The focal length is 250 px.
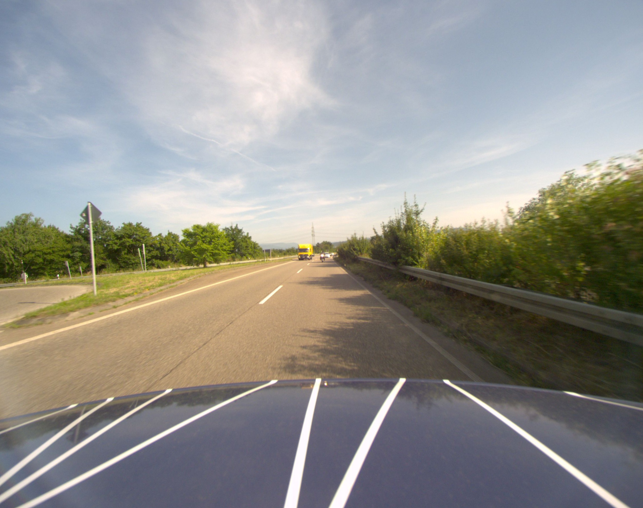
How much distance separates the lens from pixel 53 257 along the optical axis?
33.0m

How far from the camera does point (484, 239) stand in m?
6.11

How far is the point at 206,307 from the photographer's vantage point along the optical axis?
7.75m

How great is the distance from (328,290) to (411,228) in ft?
14.0

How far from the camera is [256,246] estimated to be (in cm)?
5935

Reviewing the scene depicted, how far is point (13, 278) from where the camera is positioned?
36798 mm

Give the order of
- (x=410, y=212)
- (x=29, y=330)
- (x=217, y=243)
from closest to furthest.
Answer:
(x=29, y=330) < (x=410, y=212) < (x=217, y=243)

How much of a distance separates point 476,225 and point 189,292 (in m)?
11.4

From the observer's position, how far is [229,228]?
54296mm

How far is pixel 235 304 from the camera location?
8339 millimetres

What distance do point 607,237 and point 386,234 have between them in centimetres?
854

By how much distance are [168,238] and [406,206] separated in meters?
44.7

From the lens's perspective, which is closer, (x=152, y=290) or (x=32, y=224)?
(x=152, y=290)

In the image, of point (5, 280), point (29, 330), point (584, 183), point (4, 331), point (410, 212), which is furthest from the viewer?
point (5, 280)

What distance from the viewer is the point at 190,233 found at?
29360 millimetres

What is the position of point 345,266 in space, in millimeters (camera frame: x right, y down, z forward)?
(2233, 1163, 23028)

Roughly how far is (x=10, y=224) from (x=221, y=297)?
4488cm

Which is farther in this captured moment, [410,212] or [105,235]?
[105,235]

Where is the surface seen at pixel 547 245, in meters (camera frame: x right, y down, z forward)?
(3.54, -0.13, 3.94)

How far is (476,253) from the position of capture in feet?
19.0

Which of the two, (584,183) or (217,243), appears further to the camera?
(217,243)

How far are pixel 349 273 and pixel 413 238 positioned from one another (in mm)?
9150

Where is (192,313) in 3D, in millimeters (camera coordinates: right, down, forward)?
(-3761, 1733, 7200)
